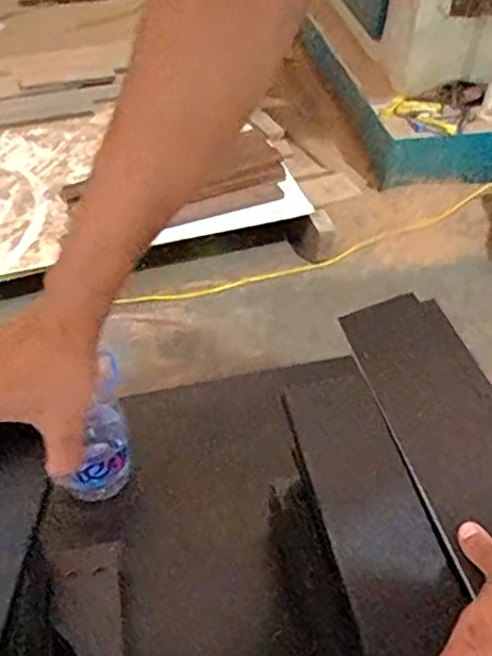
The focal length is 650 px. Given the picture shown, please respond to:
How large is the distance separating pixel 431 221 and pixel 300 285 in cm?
42.7

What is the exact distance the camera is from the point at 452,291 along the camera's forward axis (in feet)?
4.772

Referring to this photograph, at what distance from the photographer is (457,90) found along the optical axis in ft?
5.478

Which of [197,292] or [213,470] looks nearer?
[213,470]

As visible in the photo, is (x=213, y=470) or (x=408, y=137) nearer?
(x=213, y=470)

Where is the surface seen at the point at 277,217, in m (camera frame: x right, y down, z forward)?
(0.068, -0.238, 1.418)

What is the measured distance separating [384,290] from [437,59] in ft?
2.128

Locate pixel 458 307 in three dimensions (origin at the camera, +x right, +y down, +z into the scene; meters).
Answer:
(0.462, -0.043, 1.440)

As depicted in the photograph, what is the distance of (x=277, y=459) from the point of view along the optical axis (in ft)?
3.081

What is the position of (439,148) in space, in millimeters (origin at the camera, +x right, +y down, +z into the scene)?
(478, -444, 1647)

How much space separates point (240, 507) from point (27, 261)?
0.699m

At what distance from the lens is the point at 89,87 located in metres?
1.728

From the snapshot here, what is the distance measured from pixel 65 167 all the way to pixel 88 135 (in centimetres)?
13.2

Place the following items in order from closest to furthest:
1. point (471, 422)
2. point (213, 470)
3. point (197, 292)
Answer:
point (471, 422), point (213, 470), point (197, 292)

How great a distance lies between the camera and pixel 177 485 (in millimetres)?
928

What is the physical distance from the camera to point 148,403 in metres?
1.018

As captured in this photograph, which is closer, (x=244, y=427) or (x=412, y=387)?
(x=412, y=387)

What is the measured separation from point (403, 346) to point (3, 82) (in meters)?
1.496

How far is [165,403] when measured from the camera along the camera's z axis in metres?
1.018

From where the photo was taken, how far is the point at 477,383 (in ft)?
2.180

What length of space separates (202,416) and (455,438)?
1.407ft

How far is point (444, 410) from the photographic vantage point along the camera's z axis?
0.678 metres

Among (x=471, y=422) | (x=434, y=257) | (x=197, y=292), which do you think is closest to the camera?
(x=471, y=422)
